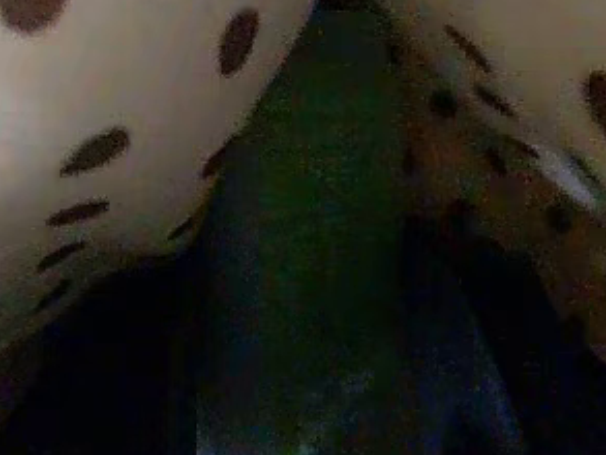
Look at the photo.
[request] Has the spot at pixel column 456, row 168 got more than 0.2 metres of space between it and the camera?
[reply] no
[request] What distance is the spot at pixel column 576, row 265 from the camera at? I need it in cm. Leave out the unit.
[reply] 9.3
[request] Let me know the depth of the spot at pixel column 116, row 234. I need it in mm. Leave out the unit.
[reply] 73
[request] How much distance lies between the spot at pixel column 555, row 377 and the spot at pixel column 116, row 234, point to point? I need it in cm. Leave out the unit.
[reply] 4.0
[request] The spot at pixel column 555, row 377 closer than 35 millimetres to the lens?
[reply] no
